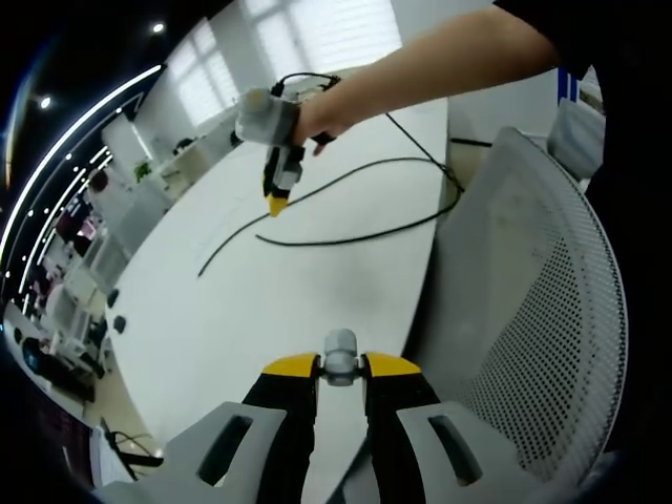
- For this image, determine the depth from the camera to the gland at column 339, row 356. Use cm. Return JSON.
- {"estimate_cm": 10.6}
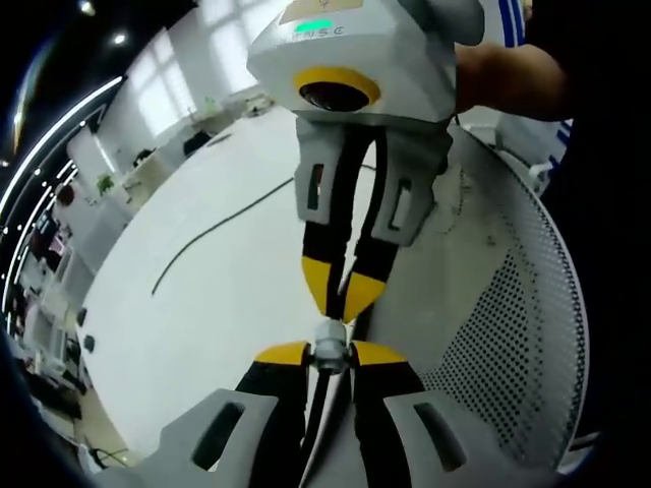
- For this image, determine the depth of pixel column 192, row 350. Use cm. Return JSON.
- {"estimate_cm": 29.1}
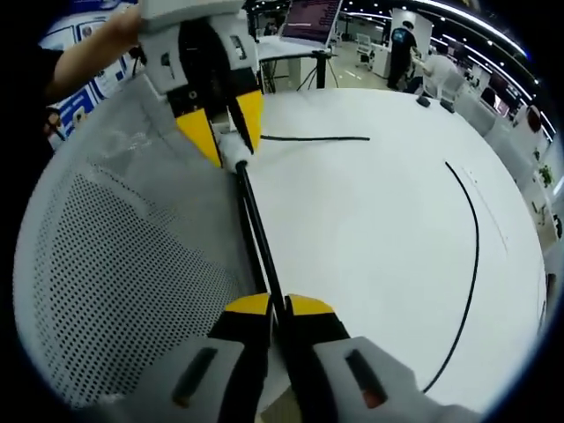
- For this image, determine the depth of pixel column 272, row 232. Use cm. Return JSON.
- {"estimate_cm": 24.7}
